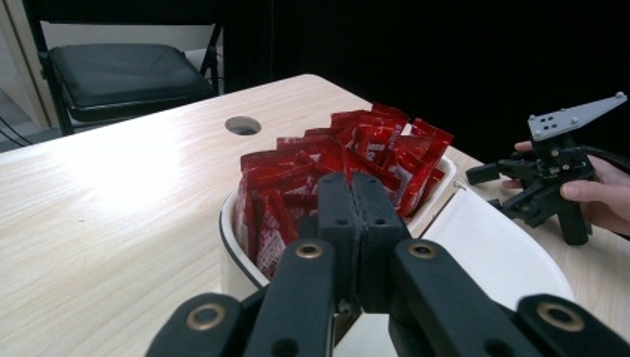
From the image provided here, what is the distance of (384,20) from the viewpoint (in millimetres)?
1188

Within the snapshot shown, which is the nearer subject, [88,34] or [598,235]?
[598,235]

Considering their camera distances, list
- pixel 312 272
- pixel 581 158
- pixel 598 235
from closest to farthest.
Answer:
pixel 312 272 < pixel 581 158 < pixel 598 235

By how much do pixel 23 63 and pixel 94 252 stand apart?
1240mm

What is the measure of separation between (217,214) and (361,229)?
0.259 meters

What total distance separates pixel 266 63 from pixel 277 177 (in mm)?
1442

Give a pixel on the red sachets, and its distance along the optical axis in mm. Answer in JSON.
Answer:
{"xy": [349, 158], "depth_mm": 164}

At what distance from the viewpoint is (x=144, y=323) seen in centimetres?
22.6

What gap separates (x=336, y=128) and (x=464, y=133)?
1.144m

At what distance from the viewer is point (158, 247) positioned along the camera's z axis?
27.4cm

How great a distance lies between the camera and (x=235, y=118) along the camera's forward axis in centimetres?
45.9

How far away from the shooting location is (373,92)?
1.333m

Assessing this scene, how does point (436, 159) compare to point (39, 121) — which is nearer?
point (436, 159)

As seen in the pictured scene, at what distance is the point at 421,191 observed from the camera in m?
0.168

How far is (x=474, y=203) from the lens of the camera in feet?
0.702

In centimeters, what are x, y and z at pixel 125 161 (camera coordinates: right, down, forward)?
(-20.3, -1.8, 34.4)

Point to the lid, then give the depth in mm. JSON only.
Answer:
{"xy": [495, 258], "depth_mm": 190}

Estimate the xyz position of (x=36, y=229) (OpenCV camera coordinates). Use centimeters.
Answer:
(-22.8, 4.3, 26.2)

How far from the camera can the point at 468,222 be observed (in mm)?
202
